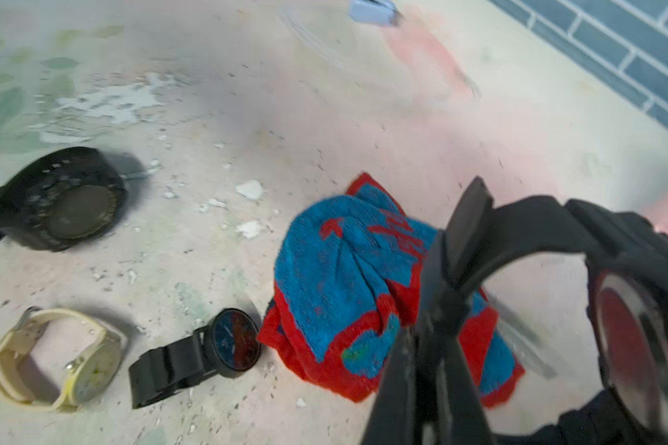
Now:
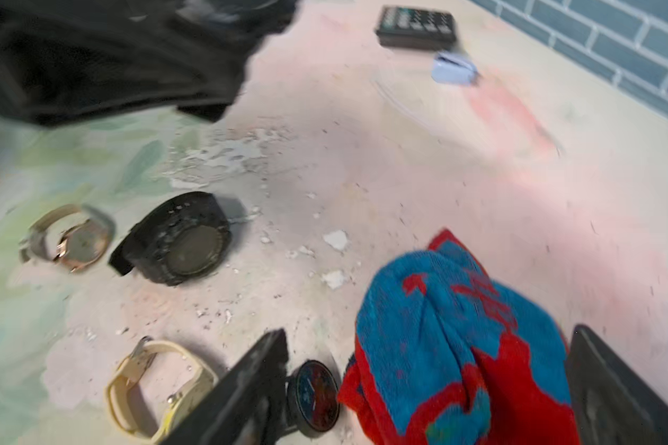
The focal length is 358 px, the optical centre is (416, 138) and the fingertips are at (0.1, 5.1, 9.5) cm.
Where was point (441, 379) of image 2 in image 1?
[357, 309]
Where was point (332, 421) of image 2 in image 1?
[254, 360]
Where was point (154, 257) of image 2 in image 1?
[29, 223]
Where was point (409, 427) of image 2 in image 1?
[326, 354]
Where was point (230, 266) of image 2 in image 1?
[129, 224]
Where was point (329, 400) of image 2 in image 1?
[250, 341]
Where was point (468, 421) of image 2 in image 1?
[379, 342]
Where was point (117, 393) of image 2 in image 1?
[4, 367]
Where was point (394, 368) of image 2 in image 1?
[313, 306]
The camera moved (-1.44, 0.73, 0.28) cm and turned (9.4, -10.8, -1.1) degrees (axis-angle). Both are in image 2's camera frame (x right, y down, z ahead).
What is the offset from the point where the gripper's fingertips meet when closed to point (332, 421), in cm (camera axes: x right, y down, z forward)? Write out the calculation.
Match in image 1: (254, 360)
Lens distortion: small
With the camera's turn undone = (254, 360) rotated by (-9.4, 10.8, 1.1) degrees = (311, 428)
Shift in x = 311 - 332 = -21 px
Pixels from centre = 311 - 416 = -105 px
Depth = (focal length * move right - pixels from centre * move ahead) / shift = (358 * (-1.44) - (-105) * 0.28) / (-21) = (-515.52 - (-29.4)) / (-21) = -486.12 / (-21) = 23.1 cm
Right of the camera: about -5.5 cm
Down from the camera: about 17.0 cm
Offset = (right, down, depth) - fingertips = (-5.5, 17.0, 23.1) - (0.1, 5.1, 9.5) = (-5.6, 11.9, 13.6) cm
If I closed now, would that point be between the fingertips? no
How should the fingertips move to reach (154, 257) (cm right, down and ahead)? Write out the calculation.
Match in image 1: (29, 223)
Lens distortion: small
With the camera's turn undone = (29, 223) rotated by (-9.4, 10.8, 1.1) degrees = (137, 263)
Shift in x = 137 - 154 = -17 px
Pixels from centre = 137 - 416 = -279 px
Depth = (focal length * move right - pixels from centre * move ahead) / shift = (358 * (-1.44) - (-279) * 0.28) / (-17) = (-515.52 - (-78.12)) / (-17) = -437.4 / (-17) = 25.7 cm
Right of the camera: about -18.9 cm
Down from the camera: about 8.0 cm
Offset = (right, down, depth) - fingertips = (-18.9, 8.0, 25.7) - (0.1, 5.1, 9.5) = (-19.0, 2.9, 16.2) cm
If I closed now, would that point be between the fingertips? no
